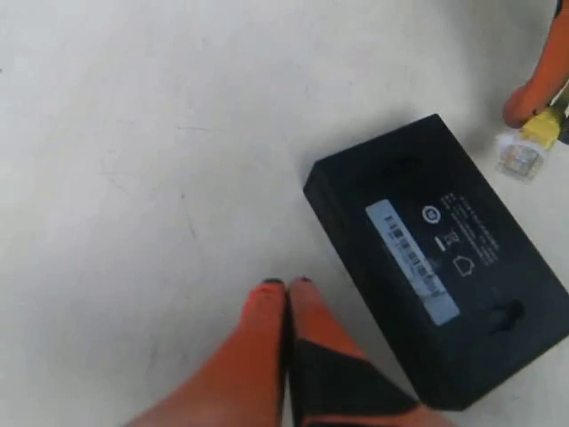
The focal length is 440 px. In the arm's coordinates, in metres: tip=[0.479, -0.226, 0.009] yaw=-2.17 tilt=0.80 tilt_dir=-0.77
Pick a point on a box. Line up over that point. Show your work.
Box: at (444, 267)
Spot straight below the gripper: (273, 324)
Offset right in the image ≈ 0.048 m
Offset up in the image ≈ 0.015 m
Image right, in the arm's axes = (cos(yaw), sin(yaw)) = (cos(-2.17), sin(-2.17)) = (-0.564, -0.826)
Image up, in the arm's axes = (-sin(yaw), cos(yaw)) = (0.826, -0.564)
Move = offset right × image right + offset up × image up = 0.048 × (-0.564, -0.826) + 0.015 × (0.826, -0.564) = (-0.015, -0.048) m
Target = tip + move = (0.479, -0.226) + (-0.015, -0.048) = (0.464, -0.274) m
Length of the move = √((-0.015)² + (-0.048)²) = 0.050 m
Lined up before moving (within 0.02 m)? 0.050 ≥ 0.02, so no
